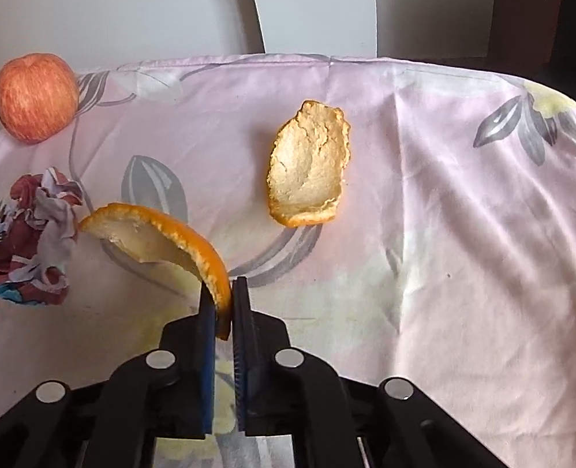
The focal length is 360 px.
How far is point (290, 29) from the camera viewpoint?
0.69 metres

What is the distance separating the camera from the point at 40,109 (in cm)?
21.9

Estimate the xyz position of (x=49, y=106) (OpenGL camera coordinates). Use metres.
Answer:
(-0.187, 0.100, -0.223)

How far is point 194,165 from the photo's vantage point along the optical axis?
20.7 centimetres

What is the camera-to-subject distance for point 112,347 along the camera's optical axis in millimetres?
142

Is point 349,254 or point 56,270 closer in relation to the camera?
point 56,270

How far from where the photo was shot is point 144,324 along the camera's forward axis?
0.15m

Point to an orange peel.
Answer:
[163, 242]

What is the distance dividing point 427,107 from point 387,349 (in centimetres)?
15.4

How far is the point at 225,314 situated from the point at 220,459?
0.202 ft

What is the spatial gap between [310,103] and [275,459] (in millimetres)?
168

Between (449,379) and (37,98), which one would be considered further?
(37,98)

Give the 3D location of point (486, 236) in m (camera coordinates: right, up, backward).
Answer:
(0.099, -0.004, -0.157)

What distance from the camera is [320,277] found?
159 mm

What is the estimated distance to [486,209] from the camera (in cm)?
16.6

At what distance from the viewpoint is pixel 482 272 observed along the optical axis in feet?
0.49

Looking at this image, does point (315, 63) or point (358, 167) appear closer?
point (358, 167)

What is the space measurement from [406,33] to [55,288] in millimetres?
1152
